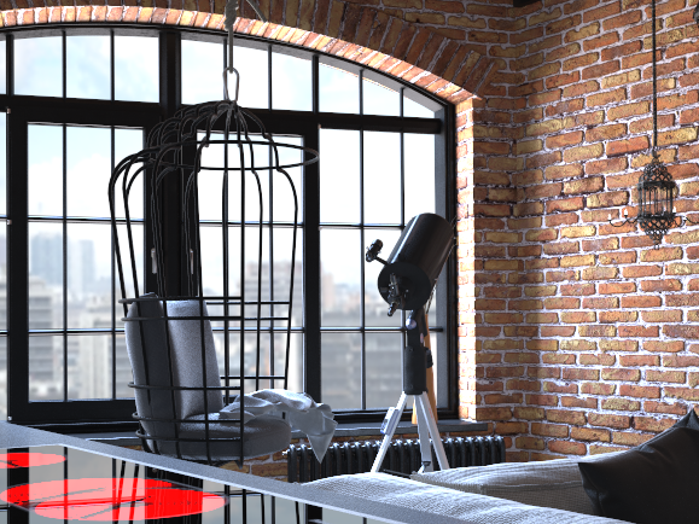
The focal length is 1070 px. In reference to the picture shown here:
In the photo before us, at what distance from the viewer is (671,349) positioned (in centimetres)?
457

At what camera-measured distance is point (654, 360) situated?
4.64m

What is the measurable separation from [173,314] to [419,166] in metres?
40.1

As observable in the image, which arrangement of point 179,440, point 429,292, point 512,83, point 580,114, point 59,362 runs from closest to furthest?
point 179,440 → point 429,292 → point 580,114 → point 512,83 → point 59,362

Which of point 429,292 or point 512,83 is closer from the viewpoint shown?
point 429,292

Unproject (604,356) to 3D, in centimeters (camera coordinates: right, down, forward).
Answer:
(116, 43, 486)

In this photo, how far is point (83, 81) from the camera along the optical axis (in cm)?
4199

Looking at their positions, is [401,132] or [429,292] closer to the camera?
[429,292]

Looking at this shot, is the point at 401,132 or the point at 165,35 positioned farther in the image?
the point at 401,132

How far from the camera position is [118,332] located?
497 centimetres

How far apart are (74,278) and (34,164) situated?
4.59 metres

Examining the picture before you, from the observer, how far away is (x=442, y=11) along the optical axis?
529cm

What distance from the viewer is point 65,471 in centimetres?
115

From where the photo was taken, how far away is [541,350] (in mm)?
5188

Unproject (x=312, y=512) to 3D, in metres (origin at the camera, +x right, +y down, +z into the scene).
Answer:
(-0.03, 0.21, 0.88)

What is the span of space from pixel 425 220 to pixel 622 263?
992mm

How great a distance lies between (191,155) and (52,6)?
0.91 metres

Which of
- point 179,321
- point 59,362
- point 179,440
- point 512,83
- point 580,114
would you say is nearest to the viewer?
point 179,440

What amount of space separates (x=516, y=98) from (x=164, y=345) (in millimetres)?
3234

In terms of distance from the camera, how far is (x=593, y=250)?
16.2 feet

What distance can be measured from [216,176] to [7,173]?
38.3 m

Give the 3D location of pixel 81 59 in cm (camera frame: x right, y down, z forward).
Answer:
(-1043, -785, 4202)

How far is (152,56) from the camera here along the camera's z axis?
42.6 m
